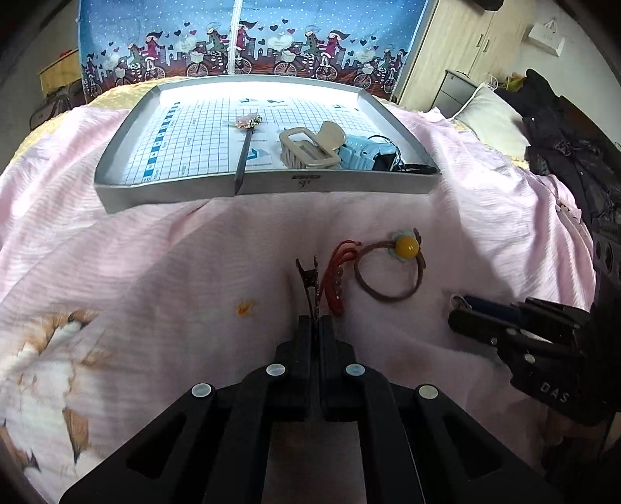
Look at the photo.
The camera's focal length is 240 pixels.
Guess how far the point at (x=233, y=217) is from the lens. 16.9 centimetres
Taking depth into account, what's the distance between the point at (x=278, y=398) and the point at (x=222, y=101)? 36.1 centimetres
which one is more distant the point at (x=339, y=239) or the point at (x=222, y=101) The point at (x=222, y=101)
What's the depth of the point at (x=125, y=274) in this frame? 11.7 centimetres
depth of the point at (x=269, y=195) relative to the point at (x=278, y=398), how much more 12.1 centimetres
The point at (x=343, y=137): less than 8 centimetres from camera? No
